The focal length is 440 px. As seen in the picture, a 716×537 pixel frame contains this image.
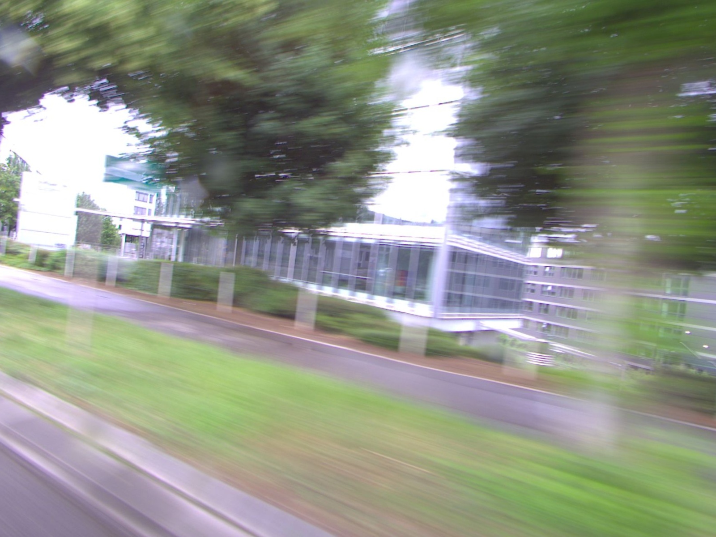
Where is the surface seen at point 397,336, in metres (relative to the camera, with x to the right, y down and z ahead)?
(0.78, 1.30, 8.71)

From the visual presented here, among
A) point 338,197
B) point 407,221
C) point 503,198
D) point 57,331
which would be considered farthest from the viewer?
point 407,221

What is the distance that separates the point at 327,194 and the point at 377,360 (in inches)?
196

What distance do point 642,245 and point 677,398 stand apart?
18.3 feet

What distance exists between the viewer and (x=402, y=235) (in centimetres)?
2504

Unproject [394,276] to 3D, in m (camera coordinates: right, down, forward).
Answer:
(2.08, 0.47, 25.24)

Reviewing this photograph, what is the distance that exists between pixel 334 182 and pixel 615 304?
10.0 meters

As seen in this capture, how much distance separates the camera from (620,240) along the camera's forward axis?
275 centimetres

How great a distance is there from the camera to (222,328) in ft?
29.6

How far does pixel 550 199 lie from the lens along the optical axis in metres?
8.18

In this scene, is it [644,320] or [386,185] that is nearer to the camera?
[644,320]

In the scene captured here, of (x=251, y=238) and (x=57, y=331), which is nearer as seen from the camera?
(x=57, y=331)

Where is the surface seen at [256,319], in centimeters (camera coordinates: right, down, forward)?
(-248, 118, 1064)

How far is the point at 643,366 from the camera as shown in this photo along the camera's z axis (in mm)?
2669

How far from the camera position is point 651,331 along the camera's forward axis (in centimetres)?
246

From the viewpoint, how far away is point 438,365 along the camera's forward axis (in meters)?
8.00

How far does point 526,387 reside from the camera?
704cm

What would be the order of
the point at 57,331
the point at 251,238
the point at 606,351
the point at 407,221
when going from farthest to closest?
the point at 407,221 → the point at 251,238 → the point at 57,331 → the point at 606,351

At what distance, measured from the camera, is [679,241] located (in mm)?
2502

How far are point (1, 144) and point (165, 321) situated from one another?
4329mm

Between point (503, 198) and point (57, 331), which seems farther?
point (503, 198)

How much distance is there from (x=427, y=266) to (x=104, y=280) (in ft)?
68.0

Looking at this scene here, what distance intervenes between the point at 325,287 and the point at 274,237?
57.3 ft
